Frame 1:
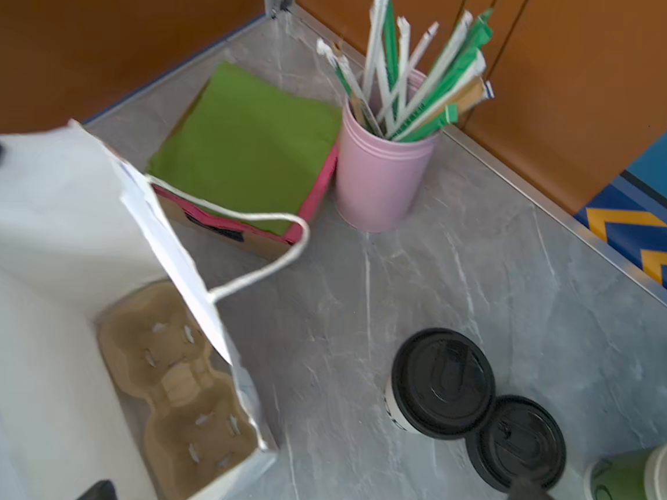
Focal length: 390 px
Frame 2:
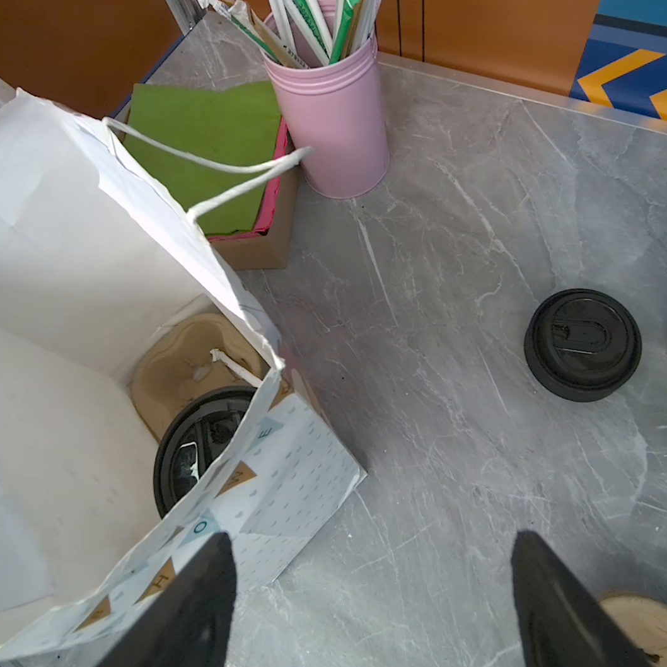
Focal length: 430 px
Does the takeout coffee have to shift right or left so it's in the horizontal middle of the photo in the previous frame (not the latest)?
left
